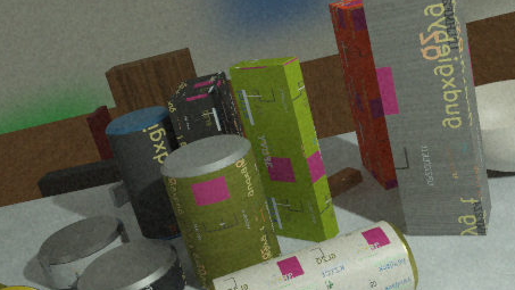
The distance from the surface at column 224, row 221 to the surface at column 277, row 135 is 3.4 in.
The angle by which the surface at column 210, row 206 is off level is 90°.
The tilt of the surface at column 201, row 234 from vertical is 0°.
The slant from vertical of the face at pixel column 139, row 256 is 90°.
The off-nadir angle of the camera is 71°.
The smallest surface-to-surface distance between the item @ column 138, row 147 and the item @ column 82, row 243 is 0.6 in.
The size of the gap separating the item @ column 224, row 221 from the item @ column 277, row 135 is 0.7 in.
